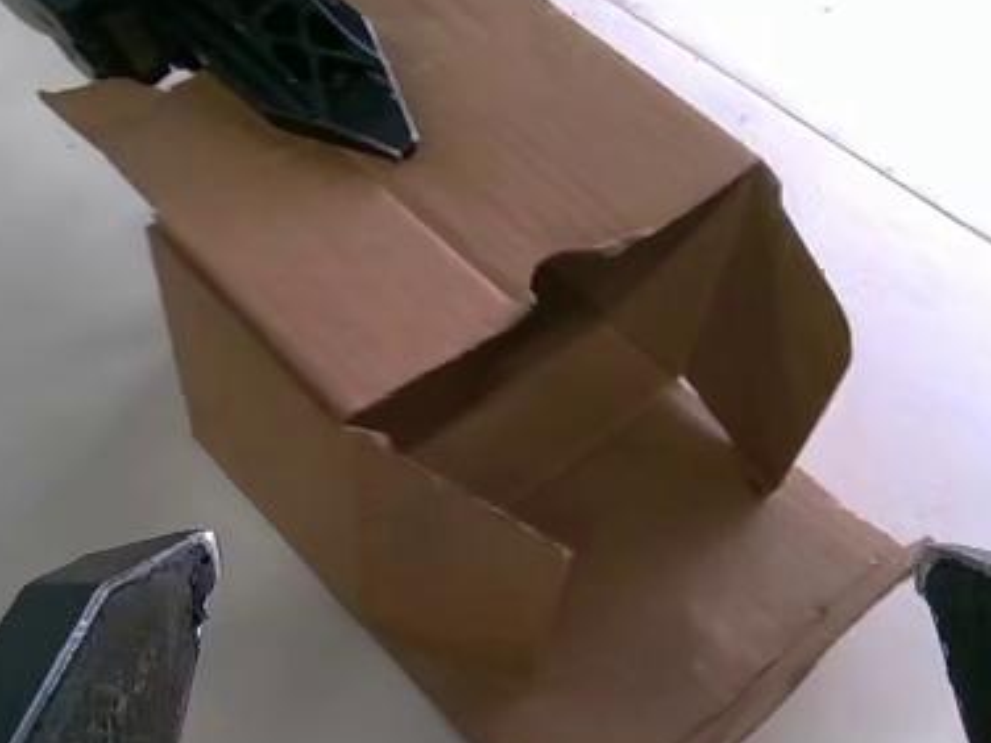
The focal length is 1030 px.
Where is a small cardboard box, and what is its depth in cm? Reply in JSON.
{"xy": [378, 317], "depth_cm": 16.7}
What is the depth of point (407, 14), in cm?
20.7
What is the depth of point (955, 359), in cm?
26.5
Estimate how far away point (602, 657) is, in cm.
20.7
